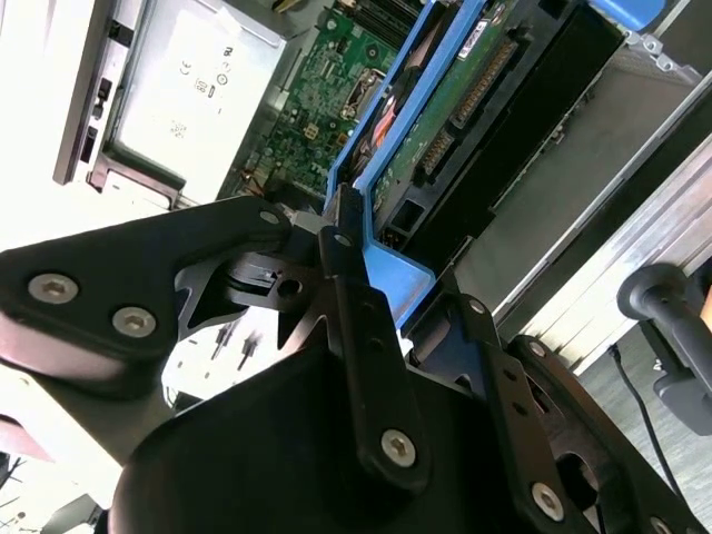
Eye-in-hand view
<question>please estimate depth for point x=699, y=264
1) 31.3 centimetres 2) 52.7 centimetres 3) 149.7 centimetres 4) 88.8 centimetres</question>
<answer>2</answer>
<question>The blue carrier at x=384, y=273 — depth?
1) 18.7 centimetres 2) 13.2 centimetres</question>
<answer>2</answer>
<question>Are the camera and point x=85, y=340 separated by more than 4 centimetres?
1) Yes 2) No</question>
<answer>1</answer>
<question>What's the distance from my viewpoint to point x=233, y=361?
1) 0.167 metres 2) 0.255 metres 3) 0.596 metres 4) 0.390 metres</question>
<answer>3</answer>
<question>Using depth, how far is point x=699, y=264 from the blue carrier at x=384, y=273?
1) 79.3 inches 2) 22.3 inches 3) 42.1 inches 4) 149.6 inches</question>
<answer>2</answer>
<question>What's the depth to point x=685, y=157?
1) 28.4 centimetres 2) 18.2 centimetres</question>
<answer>1</answer>
